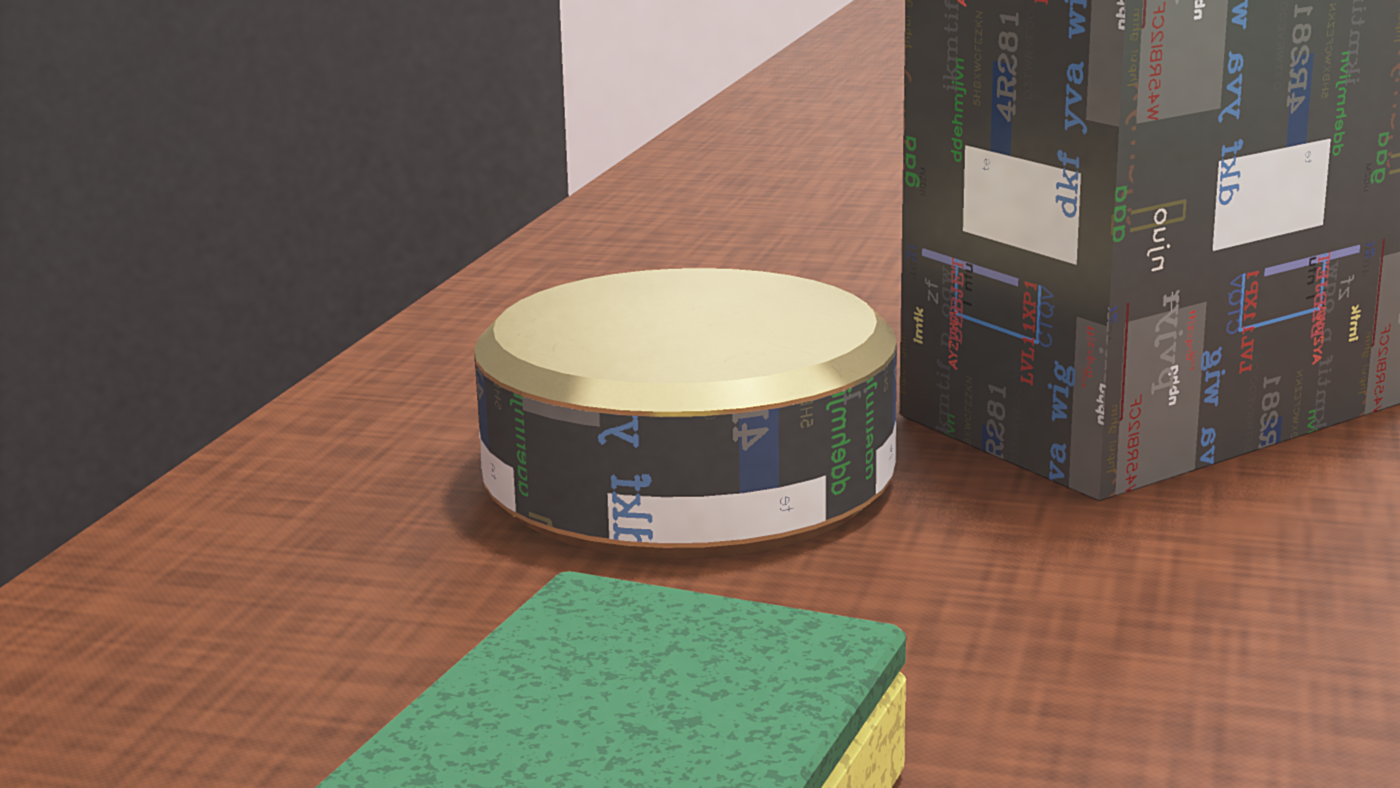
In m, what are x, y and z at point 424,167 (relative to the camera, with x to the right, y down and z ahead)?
(-0.154, -0.127, 1.055)

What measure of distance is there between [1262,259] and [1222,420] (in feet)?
0.112

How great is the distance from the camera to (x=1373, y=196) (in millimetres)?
399

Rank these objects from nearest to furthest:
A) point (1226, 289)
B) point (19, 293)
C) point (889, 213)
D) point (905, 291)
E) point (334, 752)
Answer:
1. point (334, 752)
2. point (1226, 289)
3. point (905, 291)
4. point (889, 213)
5. point (19, 293)

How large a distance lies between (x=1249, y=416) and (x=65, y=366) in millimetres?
503

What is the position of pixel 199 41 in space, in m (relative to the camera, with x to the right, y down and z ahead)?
(-0.217, -0.153, 0.820)

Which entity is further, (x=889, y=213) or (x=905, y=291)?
(x=889, y=213)

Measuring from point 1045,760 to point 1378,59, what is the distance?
0.184 metres

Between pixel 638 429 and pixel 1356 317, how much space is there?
6.58 inches

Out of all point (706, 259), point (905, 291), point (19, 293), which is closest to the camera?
point (905, 291)

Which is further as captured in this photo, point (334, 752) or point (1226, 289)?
point (1226, 289)

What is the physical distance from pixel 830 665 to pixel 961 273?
0.502 ft

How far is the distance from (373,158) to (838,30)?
25.2 centimetres

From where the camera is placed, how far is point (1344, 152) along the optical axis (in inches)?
15.35

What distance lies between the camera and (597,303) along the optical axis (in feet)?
1.289

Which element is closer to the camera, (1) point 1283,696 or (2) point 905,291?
(1) point 1283,696

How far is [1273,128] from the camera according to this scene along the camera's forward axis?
1.232 ft

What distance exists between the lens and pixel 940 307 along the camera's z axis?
405mm

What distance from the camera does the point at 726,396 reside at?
0.344 meters

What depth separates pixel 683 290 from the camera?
0.401m

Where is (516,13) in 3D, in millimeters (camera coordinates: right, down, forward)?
(-114, -236, 1171)

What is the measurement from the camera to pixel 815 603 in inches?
13.26

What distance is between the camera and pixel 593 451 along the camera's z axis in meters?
0.348
